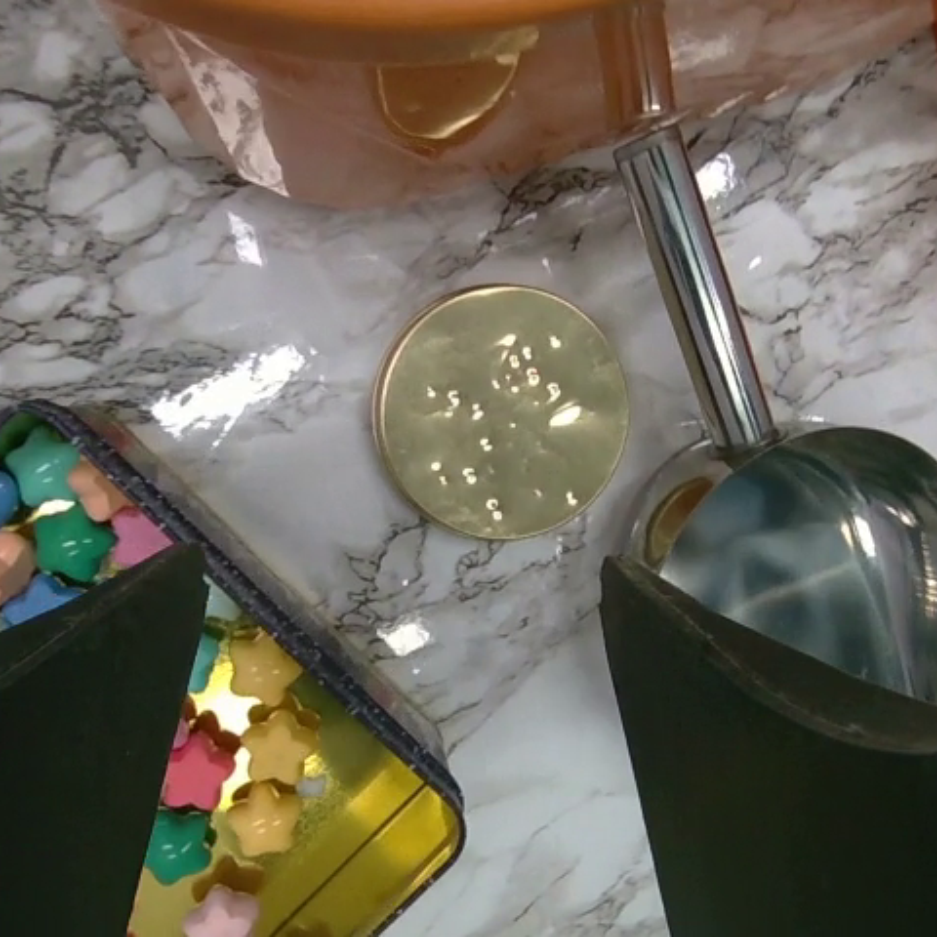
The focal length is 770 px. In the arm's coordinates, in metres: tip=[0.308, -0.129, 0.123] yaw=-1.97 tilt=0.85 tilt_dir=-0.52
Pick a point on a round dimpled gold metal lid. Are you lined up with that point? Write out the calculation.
Round dimpled gold metal lid: pixel (498, 420)
Where the gripper would land if it went straight down: (364, 524)
Offset right in the picture ≈ 0.042 m
Offset up in the picture ≈ 0.034 m
Picture right, in the arm's axes = (cos(yaw), sin(yaw)) = (cos(-1.97), sin(-1.97)) = (-0.389, -0.921)
Picture up, in the arm's axes = (-sin(yaw), cos(yaw)) = (0.921, -0.389)
Move = offset right × picture right + offset up × picture up = 0.042 × (-0.389, -0.921) + 0.034 × (0.921, -0.389) = (0.015, -0.052) m
New position = tip + move = (0.308, -0.129) + (0.015, -0.052) = (0.323, -0.181) m
Distance to move = √(0.015² + (-0.052)²) = 0.054 m
Lined up (within 0.02 m)? 0.054 ≥ 0.02, so no
